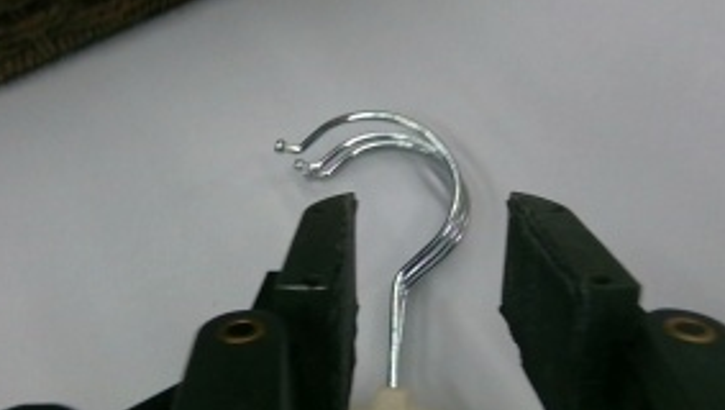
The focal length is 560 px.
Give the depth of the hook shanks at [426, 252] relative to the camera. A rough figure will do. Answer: 16 cm
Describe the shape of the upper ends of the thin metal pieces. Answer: They curve round into open hooks with small rounded tips.
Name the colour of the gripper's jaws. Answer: The gripper's jaws are black.
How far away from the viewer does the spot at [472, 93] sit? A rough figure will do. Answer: 18 cm
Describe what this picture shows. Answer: A few shiny metal hooks lie close together on a pale surface between the two dark jaws of a gripper, with a dark brown textured item in the top left corner.
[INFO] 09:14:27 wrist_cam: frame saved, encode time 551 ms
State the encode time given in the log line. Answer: The encode time is 551 ms.
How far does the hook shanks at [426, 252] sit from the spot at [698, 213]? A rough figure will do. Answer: 8 cm
